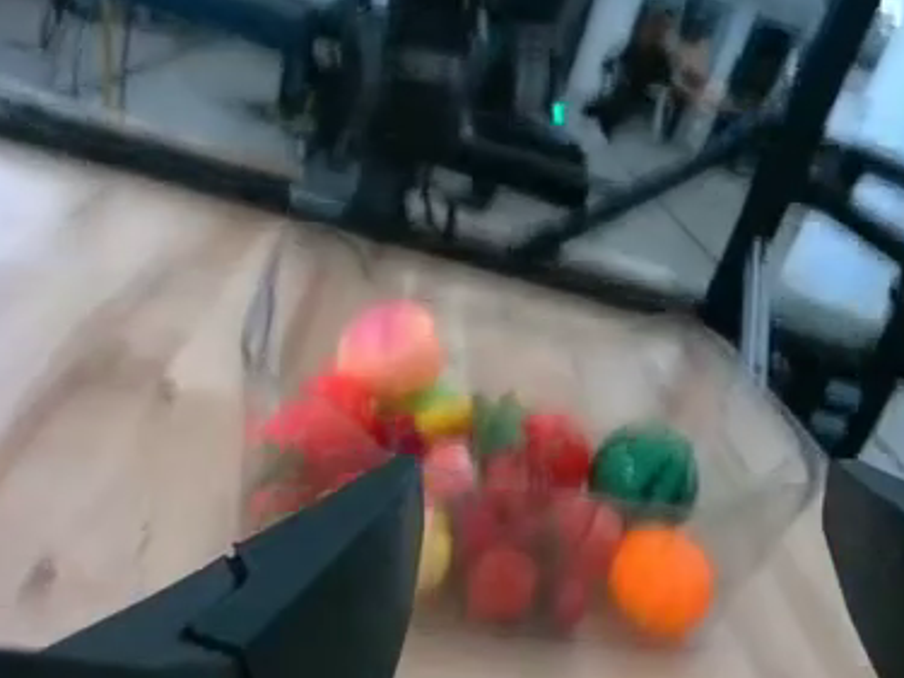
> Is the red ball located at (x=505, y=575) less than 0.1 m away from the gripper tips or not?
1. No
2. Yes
1
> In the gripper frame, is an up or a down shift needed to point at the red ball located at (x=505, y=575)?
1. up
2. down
2
